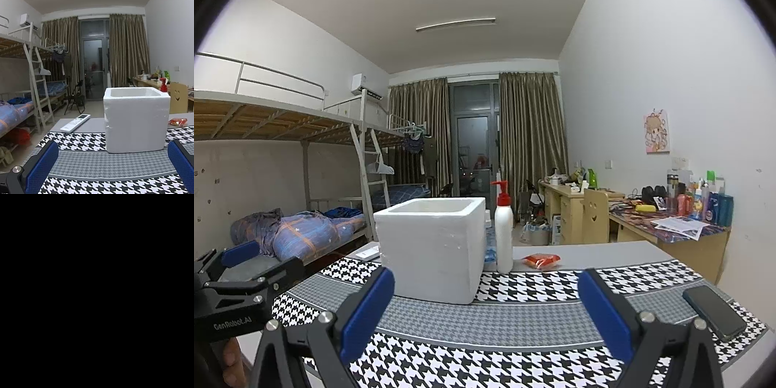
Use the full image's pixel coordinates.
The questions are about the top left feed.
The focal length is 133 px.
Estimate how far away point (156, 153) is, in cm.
34.0
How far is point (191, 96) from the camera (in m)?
1.06
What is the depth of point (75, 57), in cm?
365.1
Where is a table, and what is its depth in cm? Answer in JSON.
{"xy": [90, 124], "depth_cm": 55.7}
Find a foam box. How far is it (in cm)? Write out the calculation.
Pixel: (136, 119)
Opposite edges: (104, 120), (168, 119)
Span in the image = √((168 − 104)² + (120 − 119)²) = 64 px
Physical span ≈ 16.6 cm
Distance from the camera = focal length × physical span ÷ span in the image = 133 × 16.6 ÷ 64 = 34.5 cm
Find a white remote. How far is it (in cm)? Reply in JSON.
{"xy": [76, 122], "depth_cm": 52.8}
